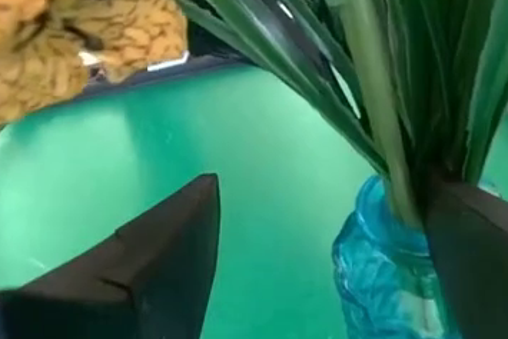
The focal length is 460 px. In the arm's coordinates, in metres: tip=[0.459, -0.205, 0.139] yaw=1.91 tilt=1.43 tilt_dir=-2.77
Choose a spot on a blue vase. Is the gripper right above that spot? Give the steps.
Blue vase: pixel (405, 338)
Spot straight below the gripper: (316, 202)
Offset right in the image ~ 0.017 m
Offset up in the image ~ -0.009 m
Image right, in the arm's axes = (cos(yaw), sin(yaw)) = (cos(1.91), sin(1.91)) = (-0.333, 0.943)
Image up, in the arm's axes = (-sin(yaw), cos(yaw)) = (-0.943, -0.333)
Move = offset right * image right + offset up * image up = 0.017 * (-0.333, 0.943) + (-0.009) * (-0.943, -0.333) = (0.003, 0.019) m
Goal = tip + move = (0.459, -0.205) + (0.003, 0.019) = (0.462, -0.186) m
Distance to move = sqrt(0.003**2 + 0.019**2) = 0.019 m
Lined up (within 0.02 m)? 0.019 < 0.02, so yes
